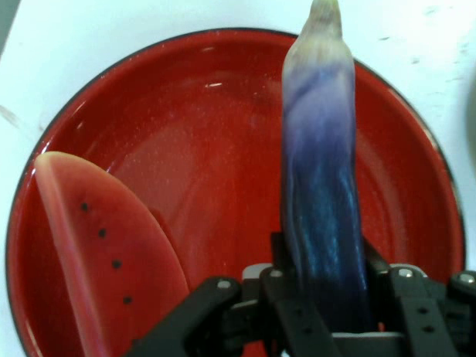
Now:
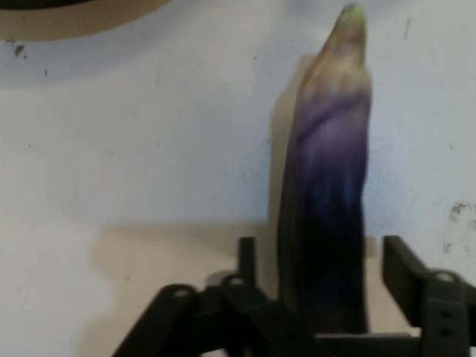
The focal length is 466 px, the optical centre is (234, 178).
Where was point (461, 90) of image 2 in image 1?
out of view
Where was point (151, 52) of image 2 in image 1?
out of view
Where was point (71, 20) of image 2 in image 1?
out of view
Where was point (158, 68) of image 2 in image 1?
out of view
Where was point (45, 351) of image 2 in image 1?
out of view
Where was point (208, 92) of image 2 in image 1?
out of view
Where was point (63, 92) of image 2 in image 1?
out of view
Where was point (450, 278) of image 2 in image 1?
on the gripper
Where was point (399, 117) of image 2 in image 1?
out of view
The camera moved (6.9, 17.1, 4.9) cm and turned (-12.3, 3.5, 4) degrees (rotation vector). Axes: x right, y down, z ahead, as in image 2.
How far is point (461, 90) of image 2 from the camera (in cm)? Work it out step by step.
Same point in image 1: out of view, so can't triangulate
Estimated depth ≈ 21.8 cm
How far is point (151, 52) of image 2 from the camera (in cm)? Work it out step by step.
Same point in image 1: out of view, so can't triangulate
Estimated depth ≈ 22.5 cm
